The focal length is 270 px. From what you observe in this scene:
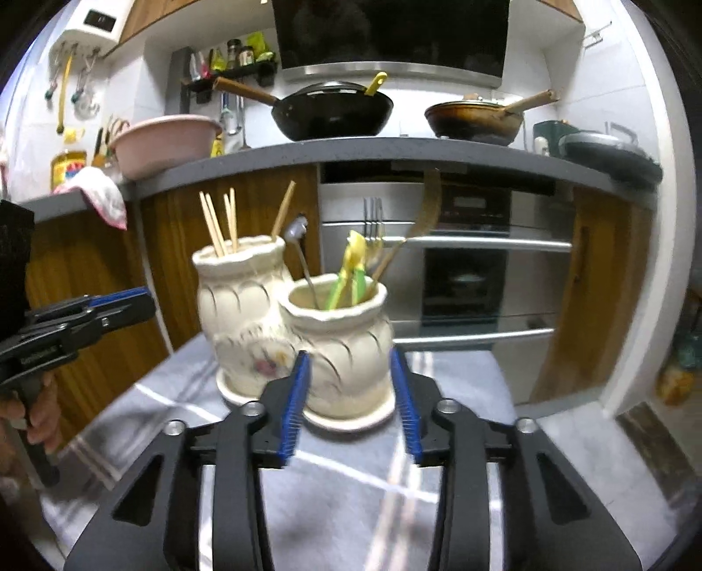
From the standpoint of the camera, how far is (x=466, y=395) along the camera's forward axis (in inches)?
9.59

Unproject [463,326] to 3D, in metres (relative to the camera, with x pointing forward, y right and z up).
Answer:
(0.576, 0.256, -0.081)

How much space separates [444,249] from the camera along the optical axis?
0.515 metres

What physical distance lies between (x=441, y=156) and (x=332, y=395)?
436 millimetres

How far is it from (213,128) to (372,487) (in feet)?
2.444

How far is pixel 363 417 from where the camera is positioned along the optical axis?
20.4 centimetres

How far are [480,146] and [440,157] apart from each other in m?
0.087

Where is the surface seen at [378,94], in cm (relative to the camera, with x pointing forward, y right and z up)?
(56.6, 6.9, 50.6)

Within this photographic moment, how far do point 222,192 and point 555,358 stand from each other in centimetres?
94.9

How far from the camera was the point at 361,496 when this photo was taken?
0.501 feet

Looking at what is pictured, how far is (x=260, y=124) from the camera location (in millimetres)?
923

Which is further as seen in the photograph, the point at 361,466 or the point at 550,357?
the point at 550,357

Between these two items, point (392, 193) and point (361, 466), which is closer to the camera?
point (361, 466)

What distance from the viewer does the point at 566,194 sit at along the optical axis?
469mm

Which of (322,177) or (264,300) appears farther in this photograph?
(322,177)

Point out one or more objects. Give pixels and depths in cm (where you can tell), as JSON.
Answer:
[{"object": "shorter jar", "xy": [342, 342], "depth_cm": 17.7}, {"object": "black wok", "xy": [334, 114], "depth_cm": 58.4}, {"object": "pink basin", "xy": [165, 145], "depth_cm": 41.8}, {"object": "oven", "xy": [465, 263], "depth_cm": 52.4}, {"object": "taller jar", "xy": [239, 307], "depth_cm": 19.1}, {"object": "silver fork", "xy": [373, 219]}]

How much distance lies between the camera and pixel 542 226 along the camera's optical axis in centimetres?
48.2

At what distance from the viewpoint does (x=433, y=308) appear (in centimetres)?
56.4
